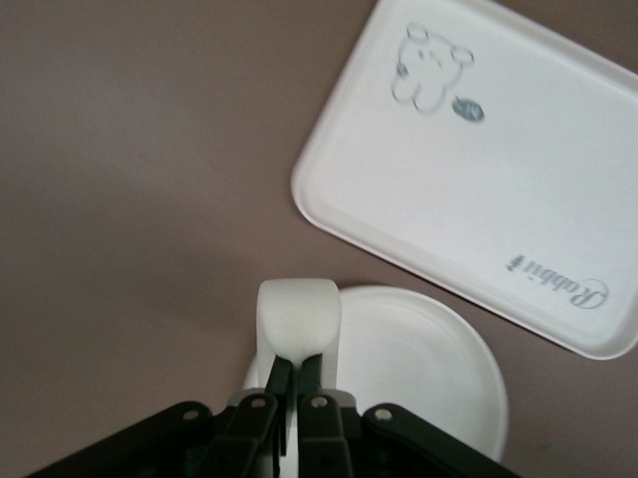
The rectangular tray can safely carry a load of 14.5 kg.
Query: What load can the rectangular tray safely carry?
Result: 14.5 kg
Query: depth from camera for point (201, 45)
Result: 30 cm
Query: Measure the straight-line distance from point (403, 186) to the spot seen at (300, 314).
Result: 18 cm
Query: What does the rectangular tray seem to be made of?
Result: It seems to be made of smooth, hard plastic.
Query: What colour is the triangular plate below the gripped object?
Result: The plate is round rather than triangular, and it is white.
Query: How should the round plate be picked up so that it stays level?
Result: Hold it by opposite sides of its rim and lift it evenly.
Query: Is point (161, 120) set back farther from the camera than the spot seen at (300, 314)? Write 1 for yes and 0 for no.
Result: 1
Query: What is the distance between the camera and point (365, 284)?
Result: 30 cm
